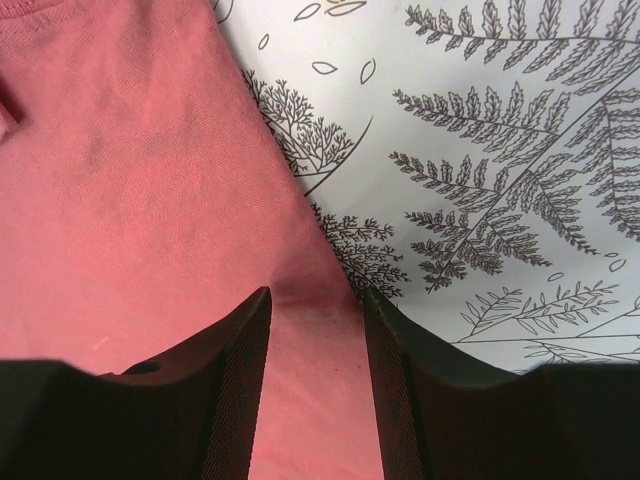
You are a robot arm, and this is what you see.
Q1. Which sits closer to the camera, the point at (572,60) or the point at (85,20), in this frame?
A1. the point at (572,60)

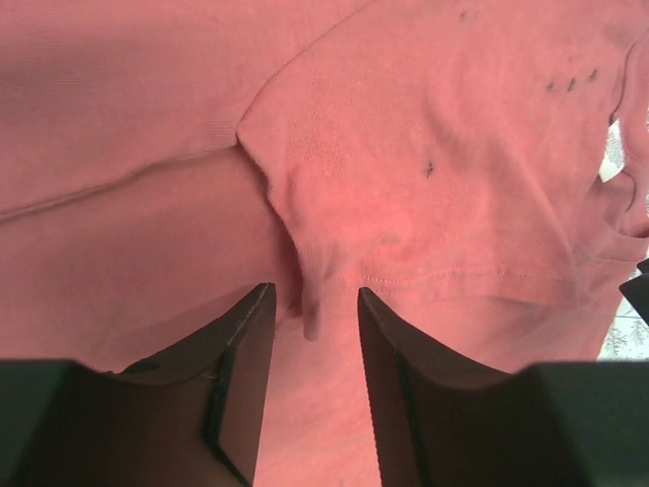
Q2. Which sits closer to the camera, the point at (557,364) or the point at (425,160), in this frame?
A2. the point at (557,364)

